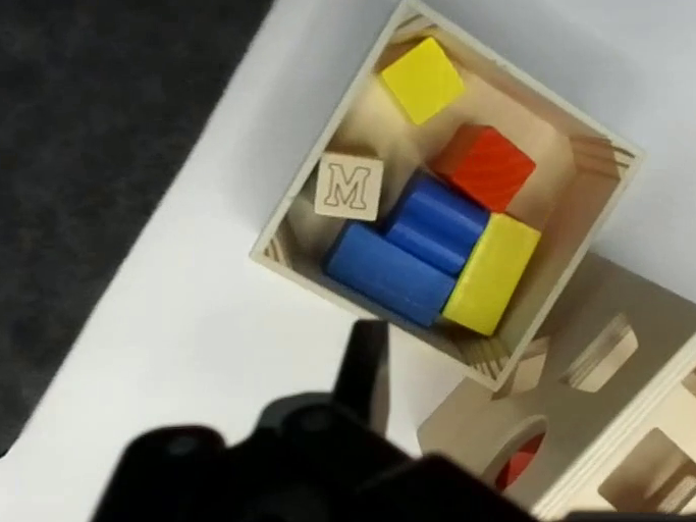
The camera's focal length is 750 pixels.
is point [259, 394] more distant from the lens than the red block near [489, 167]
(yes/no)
yes
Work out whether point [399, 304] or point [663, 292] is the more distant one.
point [399, 304]
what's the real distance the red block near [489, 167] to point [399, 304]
3.3 inches
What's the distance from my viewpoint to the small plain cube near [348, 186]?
14.1 inches
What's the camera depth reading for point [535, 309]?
13.6 inches
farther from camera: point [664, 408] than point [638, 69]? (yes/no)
no
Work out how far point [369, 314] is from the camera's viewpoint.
13.5 inches
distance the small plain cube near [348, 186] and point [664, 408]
6.8 inches
